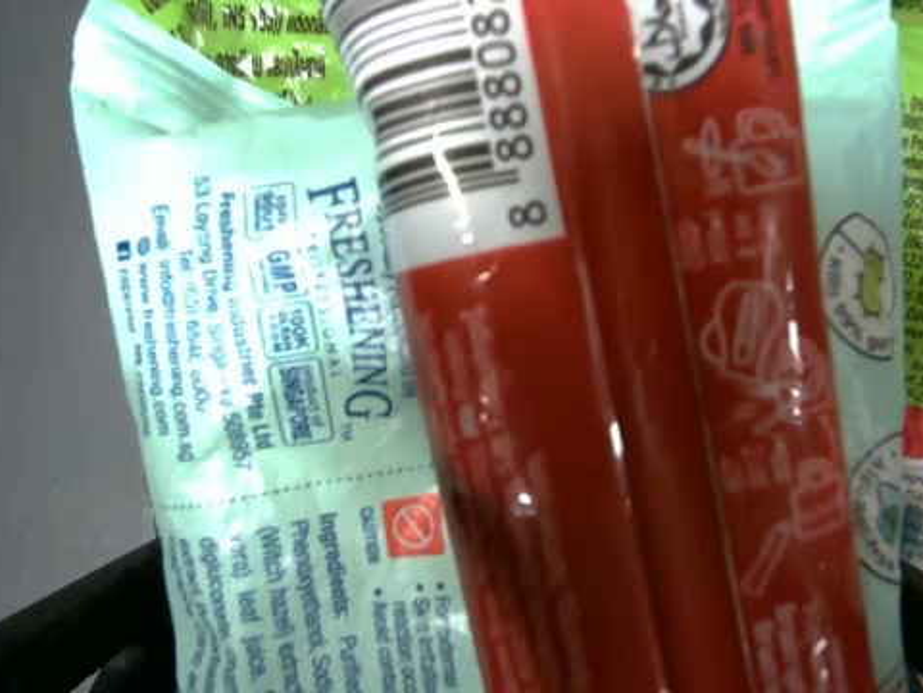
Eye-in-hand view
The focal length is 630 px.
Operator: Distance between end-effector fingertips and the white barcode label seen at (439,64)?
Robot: Around 0.072 metres
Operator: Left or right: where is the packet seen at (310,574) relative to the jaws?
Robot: Left
